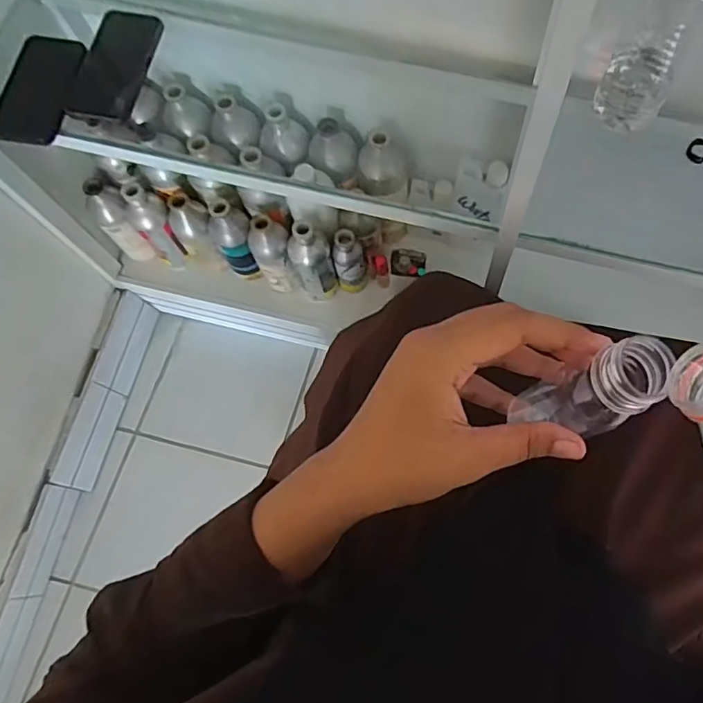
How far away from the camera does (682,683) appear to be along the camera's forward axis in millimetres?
307

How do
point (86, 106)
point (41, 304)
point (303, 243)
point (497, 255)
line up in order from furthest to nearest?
point (41, 304), point (303, 243), point (86, 106), point (497, 255)

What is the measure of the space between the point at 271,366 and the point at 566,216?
79.1 centimetres

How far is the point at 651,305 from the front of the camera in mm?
759

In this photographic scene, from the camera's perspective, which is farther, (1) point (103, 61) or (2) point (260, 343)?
(2) point (260, 343)

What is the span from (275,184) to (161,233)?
9.44 inches

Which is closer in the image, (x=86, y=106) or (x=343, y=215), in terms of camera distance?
(x=86, y=106)

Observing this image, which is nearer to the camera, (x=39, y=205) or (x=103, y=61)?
(x=103, y=61)

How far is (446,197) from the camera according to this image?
38.55 inches

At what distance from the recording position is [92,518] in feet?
3.556

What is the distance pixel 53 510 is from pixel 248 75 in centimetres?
84.4

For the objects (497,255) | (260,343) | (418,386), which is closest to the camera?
(418,386)

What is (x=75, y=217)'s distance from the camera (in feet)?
3.358

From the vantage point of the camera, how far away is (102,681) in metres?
0.289

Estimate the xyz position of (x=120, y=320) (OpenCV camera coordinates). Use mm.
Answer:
(-447, -56, 1156)

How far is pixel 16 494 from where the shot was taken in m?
0.969

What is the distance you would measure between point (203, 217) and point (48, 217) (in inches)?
9.50

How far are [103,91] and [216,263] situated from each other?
13.15 inches

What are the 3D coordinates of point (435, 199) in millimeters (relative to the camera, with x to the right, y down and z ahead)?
(161, -275, 988)

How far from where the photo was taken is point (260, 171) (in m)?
0.921

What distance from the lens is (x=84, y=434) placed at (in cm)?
106.9

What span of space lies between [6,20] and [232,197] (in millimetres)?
345

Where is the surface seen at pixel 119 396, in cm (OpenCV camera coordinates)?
(-44.6, 9.4, 113.5)
